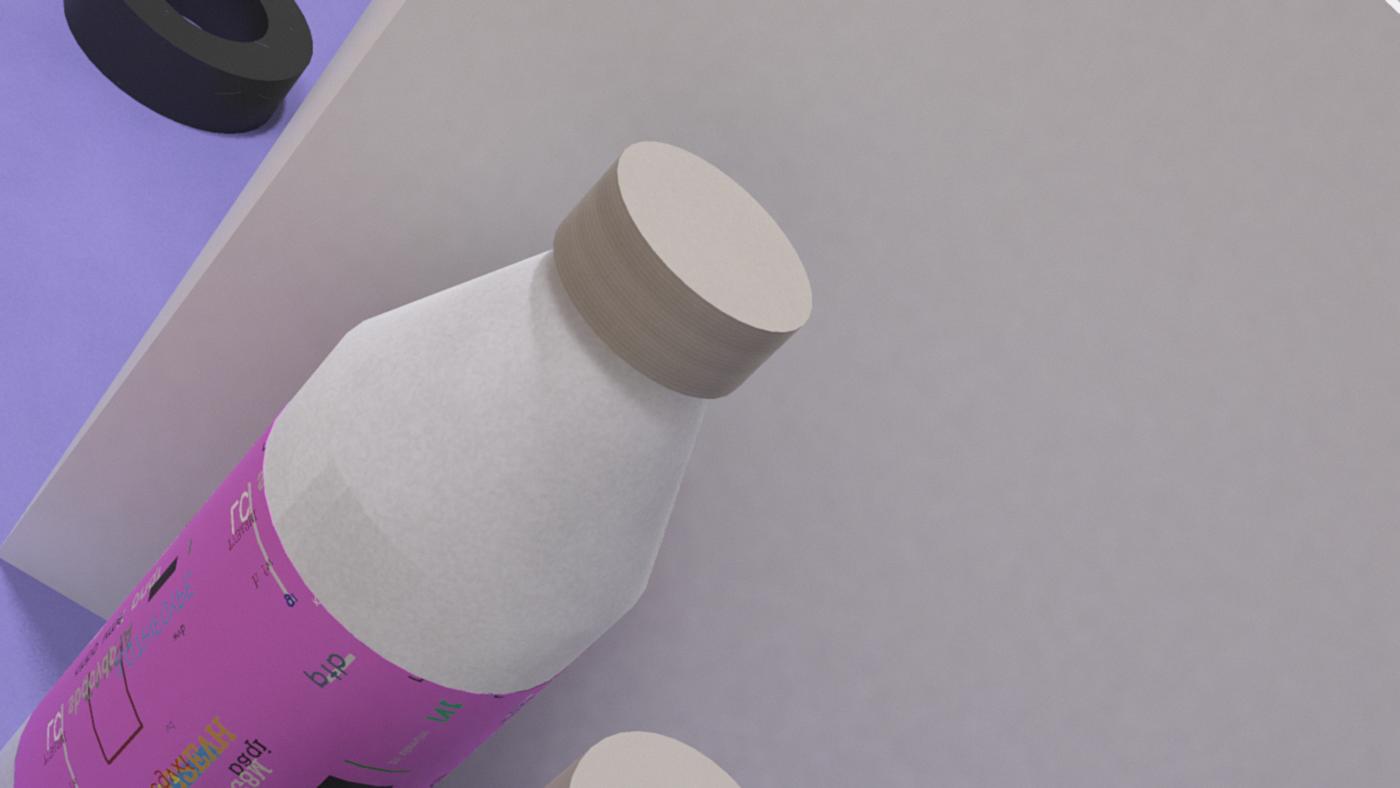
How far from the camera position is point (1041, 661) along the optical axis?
28.9cm

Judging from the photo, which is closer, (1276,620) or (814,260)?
(814,260)

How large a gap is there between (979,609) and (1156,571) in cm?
2.9

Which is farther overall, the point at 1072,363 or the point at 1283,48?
the point at 1072,363

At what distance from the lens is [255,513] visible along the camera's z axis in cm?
22.0

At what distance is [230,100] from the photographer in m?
0.411

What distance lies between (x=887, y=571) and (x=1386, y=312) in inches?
3.44

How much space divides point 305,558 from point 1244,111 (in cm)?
13.7

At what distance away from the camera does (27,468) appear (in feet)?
1.039

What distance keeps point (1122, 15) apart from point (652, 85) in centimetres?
6.4

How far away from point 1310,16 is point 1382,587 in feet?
0.328

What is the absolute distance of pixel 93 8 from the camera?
1.315 ft

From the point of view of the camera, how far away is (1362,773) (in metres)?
0.297

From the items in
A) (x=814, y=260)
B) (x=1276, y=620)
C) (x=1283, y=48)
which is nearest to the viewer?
(x=1283, y=48)

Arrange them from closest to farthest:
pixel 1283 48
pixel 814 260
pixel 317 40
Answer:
pixel 1283 48, pixel 814 260, pixel 317 40

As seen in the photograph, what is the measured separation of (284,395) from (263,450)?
5.0 centimetres

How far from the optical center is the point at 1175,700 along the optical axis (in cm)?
29.1

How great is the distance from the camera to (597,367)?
7.95 inches

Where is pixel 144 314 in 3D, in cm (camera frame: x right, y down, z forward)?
(-11.8, -1.7, 36.2)

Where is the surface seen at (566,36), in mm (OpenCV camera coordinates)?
(-18, -49, 233)

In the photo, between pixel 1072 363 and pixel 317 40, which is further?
pixel 317 40

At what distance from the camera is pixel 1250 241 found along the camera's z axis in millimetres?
240

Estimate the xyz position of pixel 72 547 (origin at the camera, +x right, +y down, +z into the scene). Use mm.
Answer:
(-109, 27, 297)
